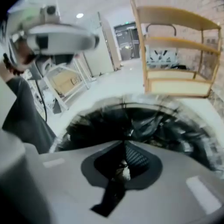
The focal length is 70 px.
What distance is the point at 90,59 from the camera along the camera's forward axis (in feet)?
5.66

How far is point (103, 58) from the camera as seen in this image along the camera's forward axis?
154.6 centimetres

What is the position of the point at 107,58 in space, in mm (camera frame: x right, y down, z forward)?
(-175, -1449, 1532)

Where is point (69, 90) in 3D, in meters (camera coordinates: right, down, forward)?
(-0.692, -0.339, 0.981)

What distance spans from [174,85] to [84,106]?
0.93 meters

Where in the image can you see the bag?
(157, 127)

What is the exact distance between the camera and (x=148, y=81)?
41.8 centimetres

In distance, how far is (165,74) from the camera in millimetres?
508

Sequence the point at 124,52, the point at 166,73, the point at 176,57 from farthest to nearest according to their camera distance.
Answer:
the point at 124,52 → the point at 176,57 → the point at 166,73

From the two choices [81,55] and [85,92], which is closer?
[85,92]

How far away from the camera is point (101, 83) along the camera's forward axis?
1278 millimetres

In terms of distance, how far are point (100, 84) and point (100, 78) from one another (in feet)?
1.50

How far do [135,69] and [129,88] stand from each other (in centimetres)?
100.3

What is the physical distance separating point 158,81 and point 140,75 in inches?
29.34

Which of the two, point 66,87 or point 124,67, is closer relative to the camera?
point 66,87

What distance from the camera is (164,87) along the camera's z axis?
390 mm

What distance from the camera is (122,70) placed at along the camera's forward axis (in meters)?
1.66

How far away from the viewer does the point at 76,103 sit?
3.233 ft
